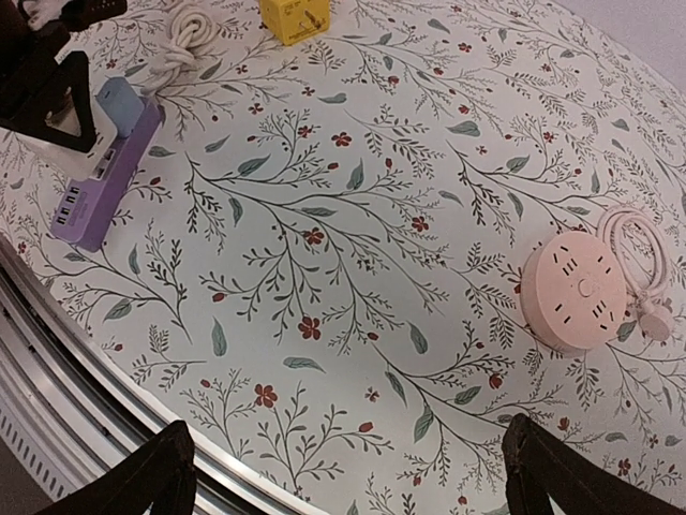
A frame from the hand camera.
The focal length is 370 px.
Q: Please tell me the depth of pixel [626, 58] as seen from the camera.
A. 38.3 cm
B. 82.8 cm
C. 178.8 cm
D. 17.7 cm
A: A
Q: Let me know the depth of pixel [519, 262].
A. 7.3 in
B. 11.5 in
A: B
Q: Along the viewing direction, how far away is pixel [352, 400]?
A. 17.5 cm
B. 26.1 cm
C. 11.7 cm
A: B
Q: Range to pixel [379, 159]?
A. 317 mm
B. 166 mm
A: A
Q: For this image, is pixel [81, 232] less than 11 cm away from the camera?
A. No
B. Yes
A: A
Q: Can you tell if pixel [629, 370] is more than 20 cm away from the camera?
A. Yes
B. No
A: A
